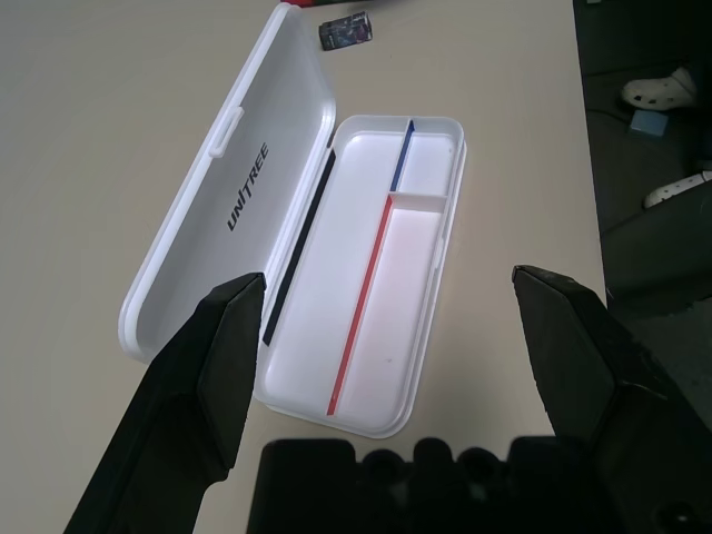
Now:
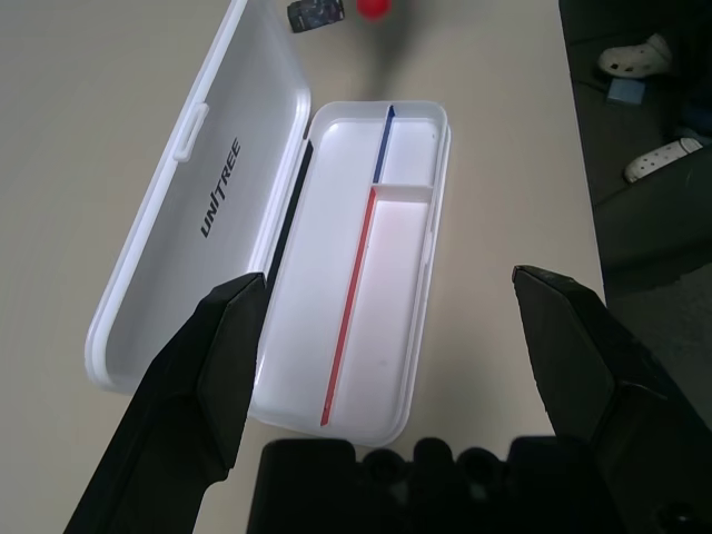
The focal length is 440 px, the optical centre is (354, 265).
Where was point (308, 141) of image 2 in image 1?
[331, 150]
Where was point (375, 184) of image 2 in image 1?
[392, 192]
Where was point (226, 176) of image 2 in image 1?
[254, 176]
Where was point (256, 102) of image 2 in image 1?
[285, 110]
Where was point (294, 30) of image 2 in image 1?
[324, 48]
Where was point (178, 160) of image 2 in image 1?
[213, 156]
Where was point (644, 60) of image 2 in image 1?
[668, 93]
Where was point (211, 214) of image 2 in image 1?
[238, 209]
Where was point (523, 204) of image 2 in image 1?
[532, 217]
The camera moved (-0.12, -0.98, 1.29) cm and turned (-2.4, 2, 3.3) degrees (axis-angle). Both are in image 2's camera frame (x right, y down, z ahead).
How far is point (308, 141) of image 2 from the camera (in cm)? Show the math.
Same point in image 1: (331, 150)
Lens distortion: small
Corrected for the turn = (331, 150) rotated by (2.4, -2, -3.3) degrees = (308, 132)
Shift in y = 132 - 141 = -9 px, too small to triangulate
Estimated depth ≈ 27.7 cm
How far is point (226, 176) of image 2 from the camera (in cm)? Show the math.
Same point in image 1: (254, 176)
Lens distortion: small
Corrected for the turn = (254, 176) rotated by (2.4, -2, -3.3) degrees = (231, 162)
Shift in y = 162 - 176 = -14 px
Pixels from centre = 162 - 265 = -103 px
Depth = (focal length × move down - pixels from centre × move ahead) / shift = (440 × (-0.98) - (-103) × 1.29) / (-14) = (-431.2 - (-132.87)) / (-14) = -298.33 / (-14) = 21.3 cm
